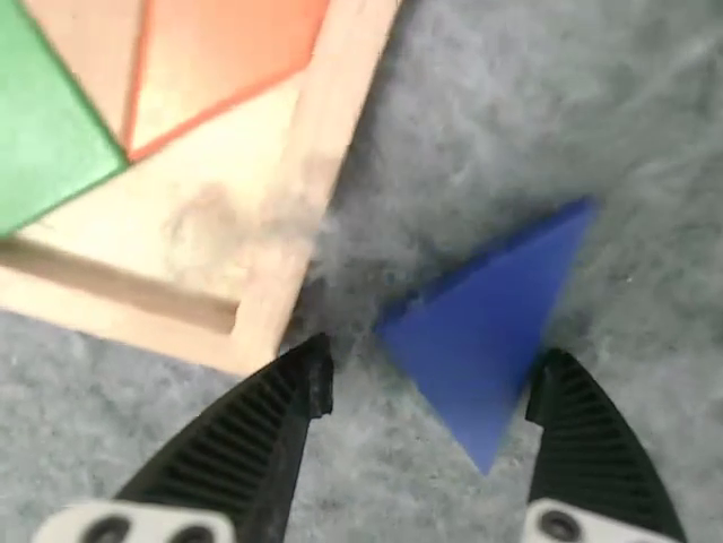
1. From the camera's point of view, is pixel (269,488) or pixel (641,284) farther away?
Pixel (641,284) is farther.
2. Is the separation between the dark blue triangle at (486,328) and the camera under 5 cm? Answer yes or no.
No.
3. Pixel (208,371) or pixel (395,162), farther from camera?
I'd go with pixel (208,371).
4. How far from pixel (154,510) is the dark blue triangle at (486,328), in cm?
7.1 cm or so.
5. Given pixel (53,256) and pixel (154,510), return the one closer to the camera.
Pixel (154,510) is closer.
